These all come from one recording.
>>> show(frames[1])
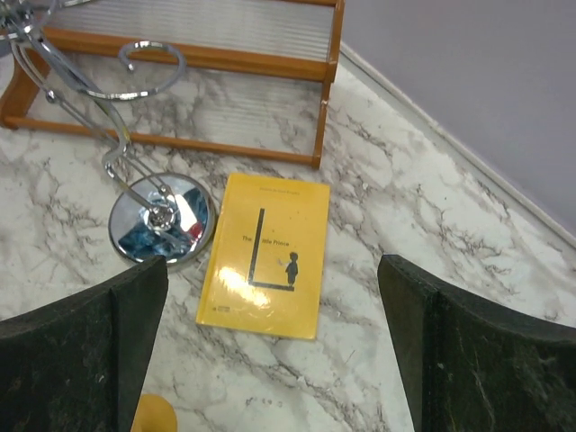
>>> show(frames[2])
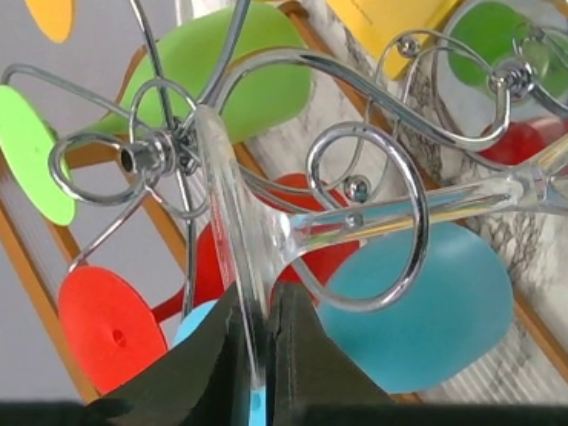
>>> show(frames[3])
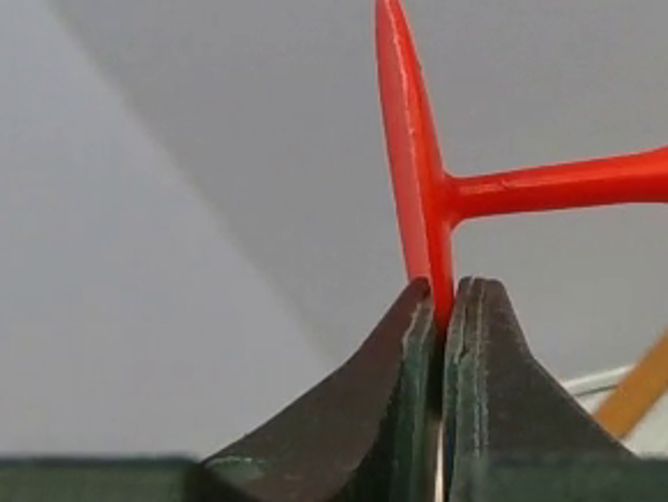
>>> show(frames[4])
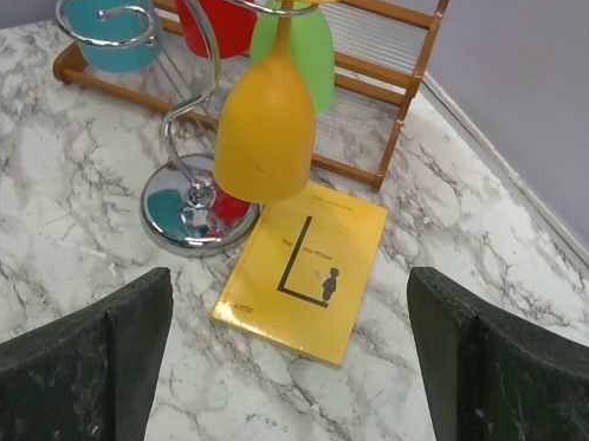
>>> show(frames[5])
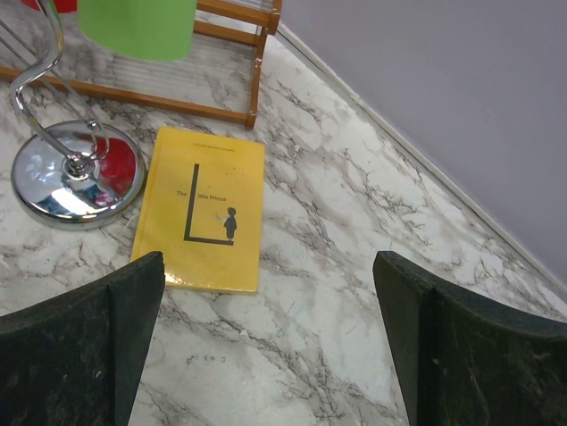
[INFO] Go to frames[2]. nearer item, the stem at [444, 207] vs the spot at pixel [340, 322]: the stem at [444, 207]
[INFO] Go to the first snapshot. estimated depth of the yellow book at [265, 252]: 18.5 in
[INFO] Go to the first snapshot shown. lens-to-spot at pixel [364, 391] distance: 16.5 in
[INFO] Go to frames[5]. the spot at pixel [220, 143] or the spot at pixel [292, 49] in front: the spot at pixel [220, 143]
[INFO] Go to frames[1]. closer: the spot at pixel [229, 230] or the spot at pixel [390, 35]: the spot at pixel [229, 230]
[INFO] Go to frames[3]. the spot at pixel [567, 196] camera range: 5.8 in
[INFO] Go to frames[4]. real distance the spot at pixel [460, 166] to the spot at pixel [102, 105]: 20.7 in
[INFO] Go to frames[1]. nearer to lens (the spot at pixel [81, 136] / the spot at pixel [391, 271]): the spot at pixel [391, 271]
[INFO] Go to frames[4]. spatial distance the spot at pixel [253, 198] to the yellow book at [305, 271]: 7.4 in
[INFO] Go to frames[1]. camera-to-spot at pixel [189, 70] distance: 24.1 in
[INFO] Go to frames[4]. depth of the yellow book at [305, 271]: 21.3 in
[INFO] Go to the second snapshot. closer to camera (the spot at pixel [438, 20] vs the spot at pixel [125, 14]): the spot at pixel [438, 20]
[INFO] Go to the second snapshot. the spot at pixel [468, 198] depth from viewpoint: 6.0 in
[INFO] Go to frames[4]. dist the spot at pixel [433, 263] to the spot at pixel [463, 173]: 6.5 in
